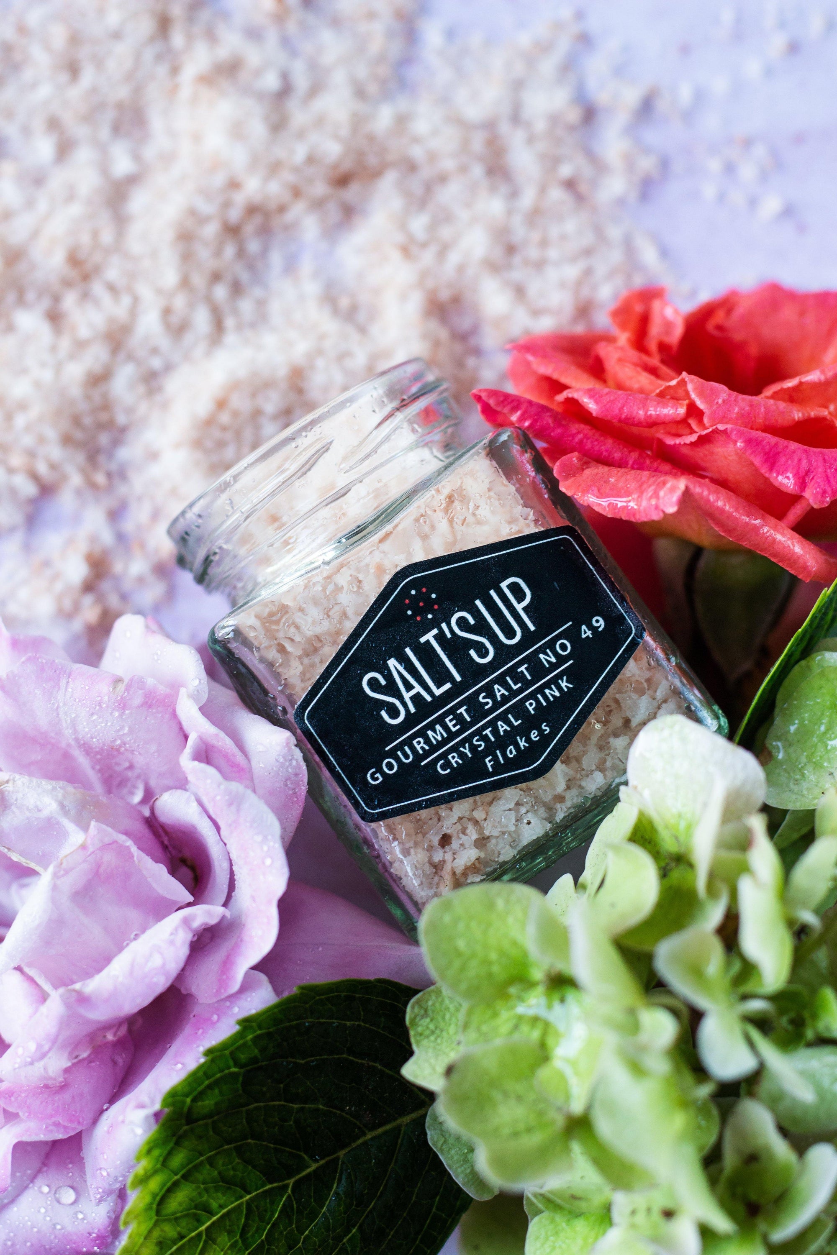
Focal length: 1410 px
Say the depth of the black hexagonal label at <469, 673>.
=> Depth: 17.6 centimeters.
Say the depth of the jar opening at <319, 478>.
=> Depth: 18.6 centimeters.
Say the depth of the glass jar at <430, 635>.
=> Depth: 17.6 centimeters.
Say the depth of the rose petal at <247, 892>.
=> Depth: 16.1 centimeters.
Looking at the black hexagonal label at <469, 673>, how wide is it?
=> The black hexagonal label at <469, 673>: about 4.2 centimeters.
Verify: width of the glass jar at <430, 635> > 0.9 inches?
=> Yes.
